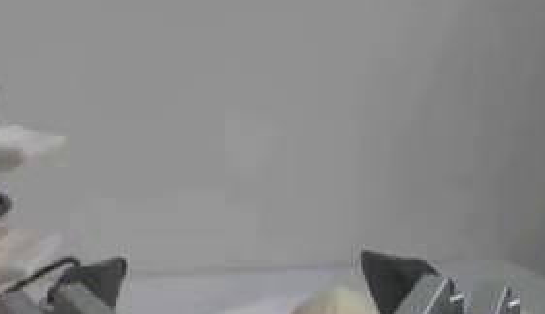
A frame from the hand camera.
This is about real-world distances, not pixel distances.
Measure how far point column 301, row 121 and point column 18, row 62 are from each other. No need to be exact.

Approximately 32 cm.

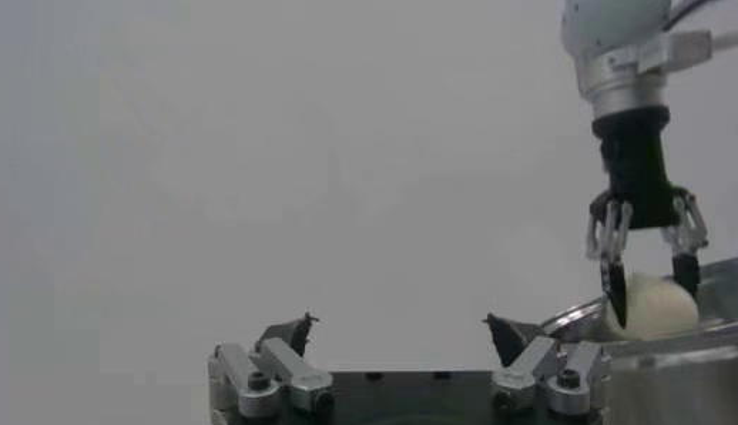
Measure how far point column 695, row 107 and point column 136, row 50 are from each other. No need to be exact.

Approximately 87 cm.

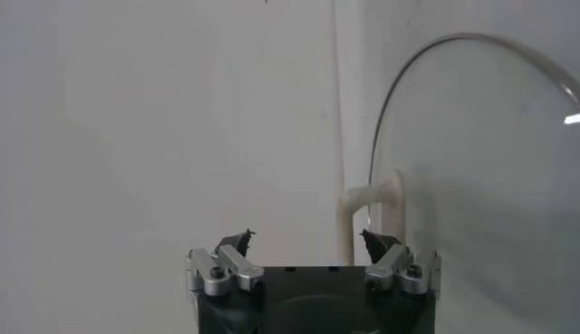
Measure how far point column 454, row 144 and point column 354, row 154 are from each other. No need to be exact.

Approximately 25 cm.

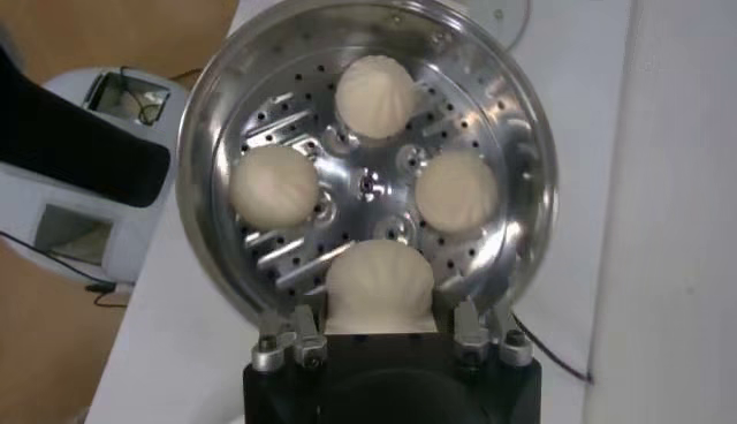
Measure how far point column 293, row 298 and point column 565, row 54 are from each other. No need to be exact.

Approximately 55 cm.

